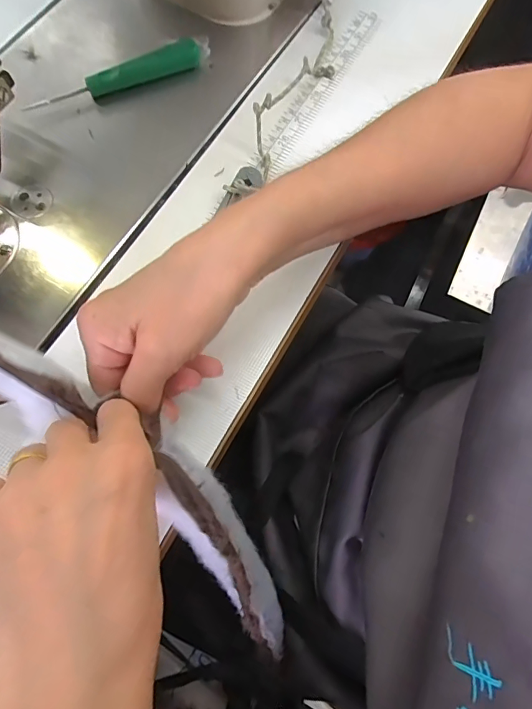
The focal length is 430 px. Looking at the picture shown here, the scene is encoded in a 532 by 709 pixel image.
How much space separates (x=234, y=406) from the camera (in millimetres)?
253

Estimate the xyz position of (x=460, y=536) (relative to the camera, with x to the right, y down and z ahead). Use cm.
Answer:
(8.4, 7.9, 18.4)

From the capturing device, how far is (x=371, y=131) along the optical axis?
0.224m

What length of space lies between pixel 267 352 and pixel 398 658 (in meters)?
0.175

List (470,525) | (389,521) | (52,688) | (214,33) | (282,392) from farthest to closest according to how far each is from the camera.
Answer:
(282,392), (214,33), (389,521), (470,525), (52,688)

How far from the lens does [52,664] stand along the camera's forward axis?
124 millimetres

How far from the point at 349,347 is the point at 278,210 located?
24.8cm

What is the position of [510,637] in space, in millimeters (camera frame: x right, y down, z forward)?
(91, 105, 158)

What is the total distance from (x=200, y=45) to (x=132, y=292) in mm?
250

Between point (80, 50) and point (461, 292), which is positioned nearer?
point (80, 50)

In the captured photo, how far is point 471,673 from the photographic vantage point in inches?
6.46

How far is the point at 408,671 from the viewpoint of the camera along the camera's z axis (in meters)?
0.205

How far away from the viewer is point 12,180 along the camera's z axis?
0.977 ft

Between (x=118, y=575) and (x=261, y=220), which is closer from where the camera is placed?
(x=118, y=575)

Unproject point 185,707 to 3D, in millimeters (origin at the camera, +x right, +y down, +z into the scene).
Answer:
(-55, 243, 294)

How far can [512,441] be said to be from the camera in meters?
0.182

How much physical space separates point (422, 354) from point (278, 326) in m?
0.176

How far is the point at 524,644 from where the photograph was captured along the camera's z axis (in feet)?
0.508

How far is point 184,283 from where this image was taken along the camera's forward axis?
0.629 feet

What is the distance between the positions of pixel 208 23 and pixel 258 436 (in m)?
0.354

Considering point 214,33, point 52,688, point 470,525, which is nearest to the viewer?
point 52,688

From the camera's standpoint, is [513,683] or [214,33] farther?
[214,33]

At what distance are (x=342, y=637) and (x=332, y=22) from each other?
48.9 centimetres
